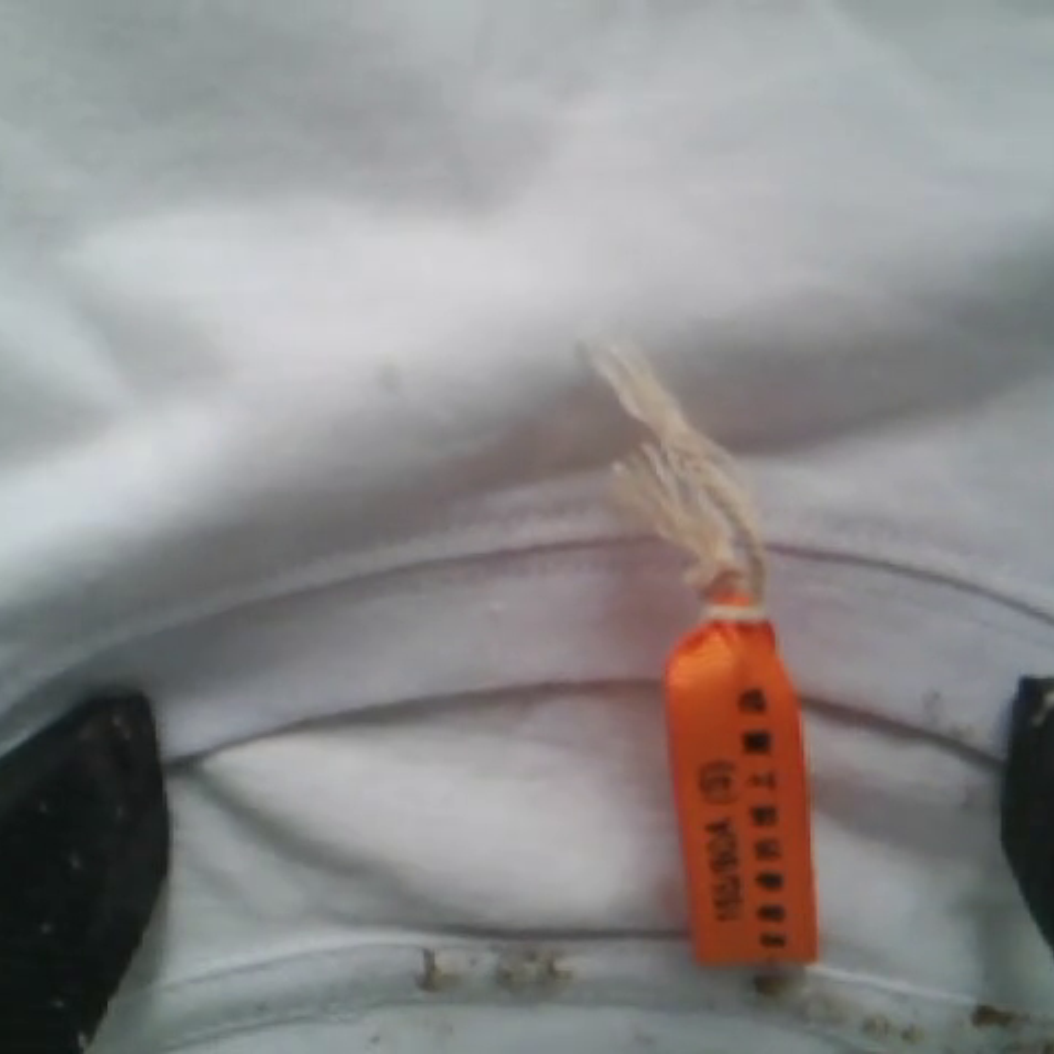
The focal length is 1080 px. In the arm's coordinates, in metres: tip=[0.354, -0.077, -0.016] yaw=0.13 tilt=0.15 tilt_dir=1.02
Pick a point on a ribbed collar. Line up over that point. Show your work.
Ribbed collar: at (422, 662)
Spot straight below the gripper: (578, 743)
Offset right in the picture: about -0.018 m
Offset up in the picture: about 0.010 m
Picture right, in the arm's axes = (cos(yaw), sin(yaw)) = (cos(0.13), sin(0.13)) = (0.992, 0.130)
Picture up, in the arm's axes = (-sin(yaw), cos(yaw)) = (-0.130, 0.992)
Move = offset right * picture right + offset up * picture up = -0.018 * (0.992, 0.130) + 0.010 * (-0.130, 0.992) = (-0.019, 0.008) m
Target = tip + move = (0.354, -0.077) + (-0.019, 0.008) = (0.335, -0.069) m
Distance to move = sqrt((-0.019)^2 + 0.008^2) = 0.021 m
Lined up before moving (within 0.02 m)? 0.021 >= 0.02, so no
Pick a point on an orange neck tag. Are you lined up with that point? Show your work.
Orange neck tag: at (743, 798)
Spot straight below the gripper: (578, 743)
Offset right in the picture: about 0.015 m
Offset up in the picture: about 0.000 m
Picture right, in the arm's axes = (cos(yaw), sin(yaw)) = (cos(0.13), sin(0.13)) = (0.992, 0.130)
Picture up, in the arm's axes = (-sin(yaw), cos(yaw)) = (-0.130, 0.992)
Move = offset right * picture right + offset up * picture up = 0.015 * (0.992, 0.130) + 0.000 * (-0.130, 0.992) = (0.015, 0.002) m
Target = tip + move = (0.354, -0.077) + (0.015, 0.002) = (0.369, -0.075) m
Distance to move = sqrt(0.015^2 + 0.002^2) = 0.015 m
Lined up (within 0.02 m)? 0.015 < 0.02, so yes
